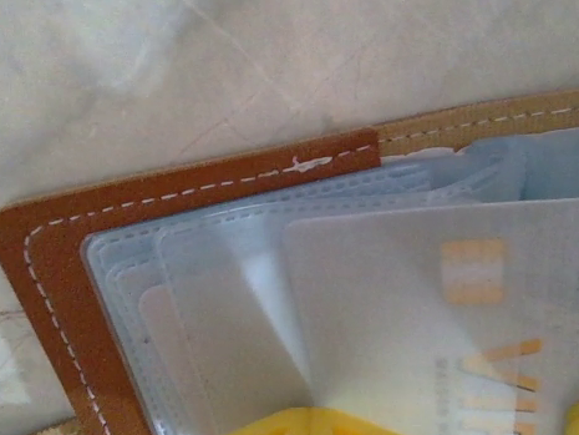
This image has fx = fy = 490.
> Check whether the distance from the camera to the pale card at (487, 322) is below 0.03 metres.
No.
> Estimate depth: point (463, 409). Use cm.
8.5 centimetres.
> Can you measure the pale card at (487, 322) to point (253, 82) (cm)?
5.2 centimetres.
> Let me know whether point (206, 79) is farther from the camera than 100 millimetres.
No.
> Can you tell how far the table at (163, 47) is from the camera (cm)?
6.7 centimetres.
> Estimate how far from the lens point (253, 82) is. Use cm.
7.1 centimetres.
